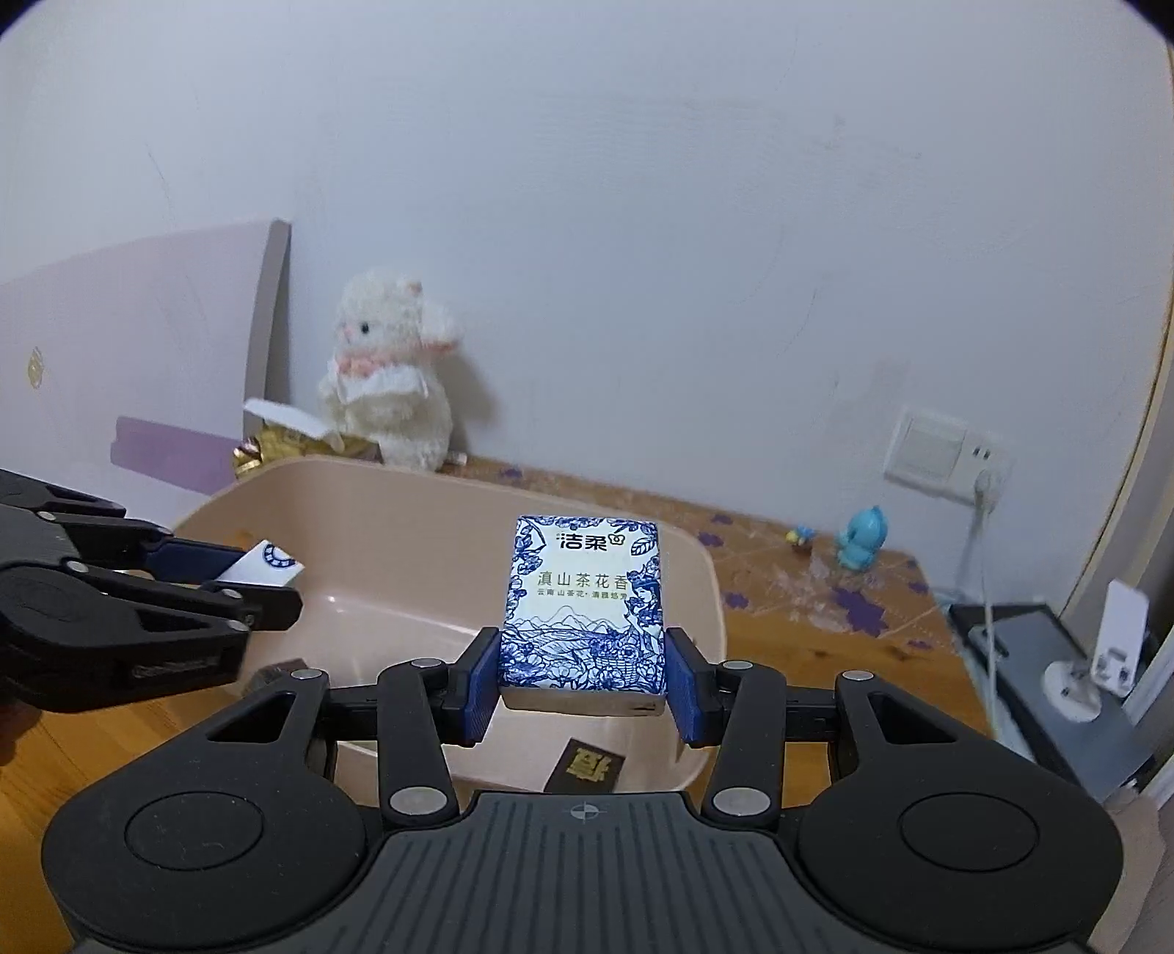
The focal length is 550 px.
**How wide should I open the fingers to get around the blue-patterned tissue pack at column 585, row 621? Give it in metres.**
0.041 m

**Tell me the distance from the viewpoint to the blue figurine at column 866, row 531. Give it in metres.**
0.543 m

**Report the depth value at the blue-patterned tissue pack at column 585, row 621. Give it in metres.**
0.142 m

